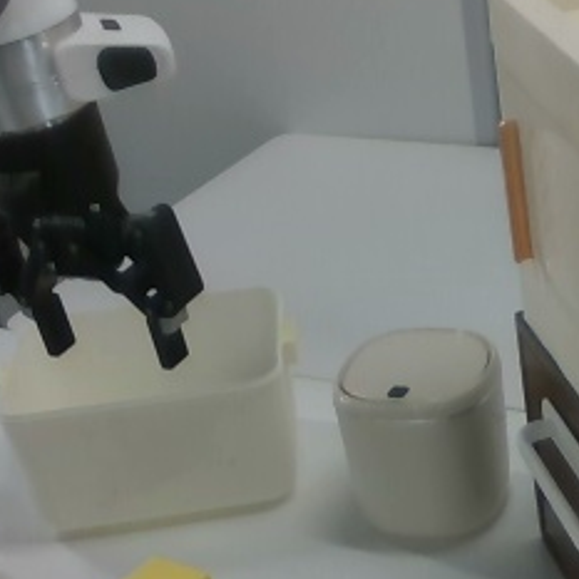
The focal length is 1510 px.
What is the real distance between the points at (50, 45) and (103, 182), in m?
0.087
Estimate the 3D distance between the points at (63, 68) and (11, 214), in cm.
9.7
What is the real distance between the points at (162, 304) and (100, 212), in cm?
6.5
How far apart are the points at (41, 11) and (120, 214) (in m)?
0.129
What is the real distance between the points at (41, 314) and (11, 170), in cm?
12.7
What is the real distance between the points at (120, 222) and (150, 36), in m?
0.109
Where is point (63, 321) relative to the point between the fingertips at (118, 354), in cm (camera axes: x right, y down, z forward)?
-3.9, -2.2, 1.5
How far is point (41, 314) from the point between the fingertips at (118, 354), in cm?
5.5
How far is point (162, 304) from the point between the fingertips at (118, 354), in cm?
7.3
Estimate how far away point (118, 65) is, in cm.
84.6
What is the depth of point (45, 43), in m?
0.821
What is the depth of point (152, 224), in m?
0.880
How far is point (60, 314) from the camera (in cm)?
98.0
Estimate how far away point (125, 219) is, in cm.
88.9
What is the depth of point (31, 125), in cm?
85.0
